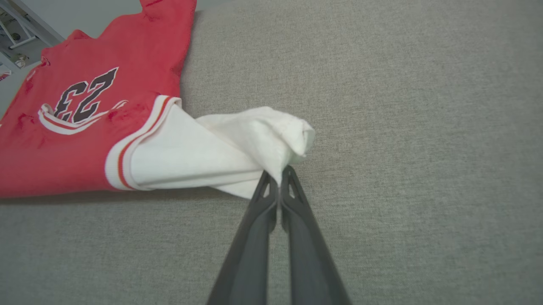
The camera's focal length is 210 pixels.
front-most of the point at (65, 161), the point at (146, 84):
point at (65, 161)
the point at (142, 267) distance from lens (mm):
150
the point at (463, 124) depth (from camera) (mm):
143
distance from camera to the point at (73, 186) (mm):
155
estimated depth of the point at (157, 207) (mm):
165
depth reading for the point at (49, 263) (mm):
169
